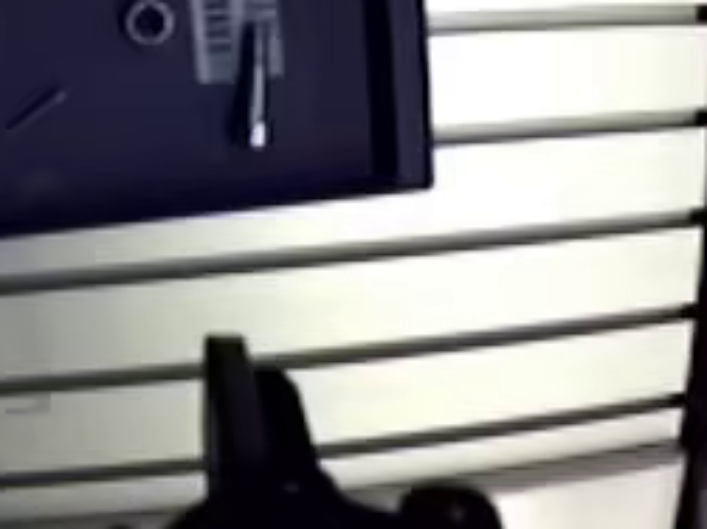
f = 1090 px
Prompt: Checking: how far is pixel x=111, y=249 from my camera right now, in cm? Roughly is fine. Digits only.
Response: 46

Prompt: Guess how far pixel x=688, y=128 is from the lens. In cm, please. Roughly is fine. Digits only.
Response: 51

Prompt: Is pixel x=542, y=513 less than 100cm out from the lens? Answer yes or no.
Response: Yes.

